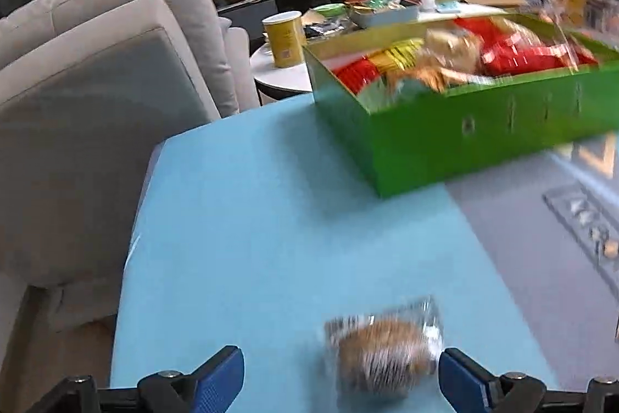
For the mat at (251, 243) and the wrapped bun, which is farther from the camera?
the mat
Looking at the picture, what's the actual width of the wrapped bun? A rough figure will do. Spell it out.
five centimetres
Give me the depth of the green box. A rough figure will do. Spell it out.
twenty-seven centimetres
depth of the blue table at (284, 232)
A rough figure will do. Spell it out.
twenty-eight centimetres
